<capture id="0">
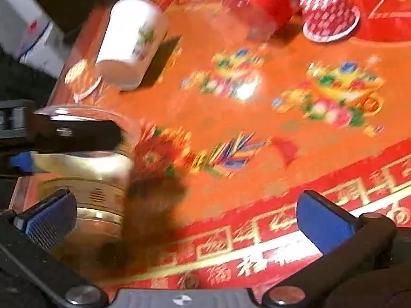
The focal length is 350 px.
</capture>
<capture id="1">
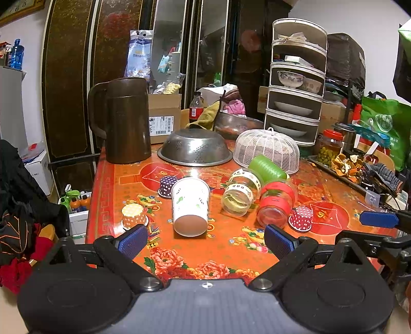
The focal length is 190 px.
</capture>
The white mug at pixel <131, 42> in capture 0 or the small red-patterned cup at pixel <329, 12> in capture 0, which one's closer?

small red-patterned cup

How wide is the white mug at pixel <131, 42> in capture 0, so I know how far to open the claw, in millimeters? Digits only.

58

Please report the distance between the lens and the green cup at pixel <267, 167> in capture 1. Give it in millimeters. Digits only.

420

